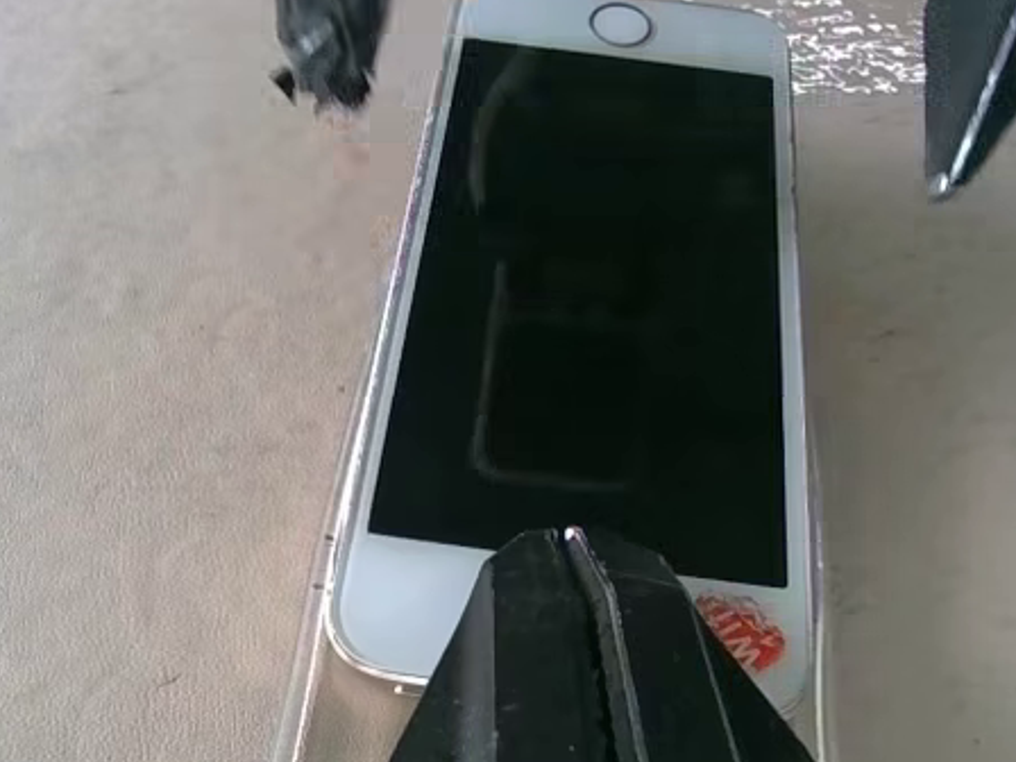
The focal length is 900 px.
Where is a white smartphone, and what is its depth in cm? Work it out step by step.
Pixel: (597, 302)
Edges: (386, 315), (803, 383)
Apparent size = √((803 - 386)² + (383 - 315)²) = 423 px
Real size ≈ 5.5 cm
Depth = focal length × real size / apparent size = 900 × 5.5 / 423 = 11.7 cm
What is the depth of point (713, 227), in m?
0.126
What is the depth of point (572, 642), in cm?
6.8
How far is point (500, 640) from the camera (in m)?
0.068
